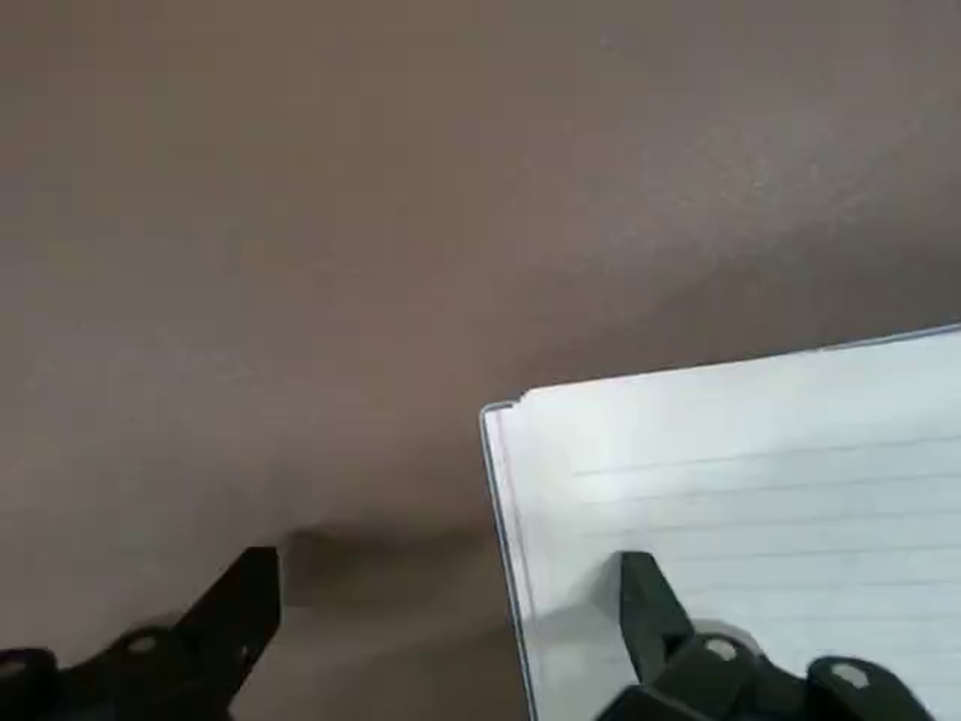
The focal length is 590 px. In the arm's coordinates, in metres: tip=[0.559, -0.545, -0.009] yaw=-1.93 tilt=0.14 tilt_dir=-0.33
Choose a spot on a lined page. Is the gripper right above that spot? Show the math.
Lined page: at (751, 481)
Going straight down, the gripper lands at: (452, 557)
Gap right in the image ≈ 0.074 m
Gap up in the image ≈ 0.022 m
Image right, in the arm's axes = (cos(yaw), sin(yaw)) = (cos(-1.93), sin(-1.93)) = (-0.352, -0.936)
Image up, in the arm's axes = (-sin(yaw), cos(yaw)) = (0.936, -0.352)
Move = gap right * image right + gap up * image up = 0.074 * (-0.352, -0.936) + 0.022 * (0.936, -0.352) = (-0.005, -0.077) m
Target = tip + move = (0.559, -0.545) + (-0.005, -0.077) = (0.554, -0.622) m
Length of the move = sqrt((-0.005)^2 + (-0.077)^2) = 0.077 m
Lined up (within 0.02 m)? 0.077 >= 0.02, so no
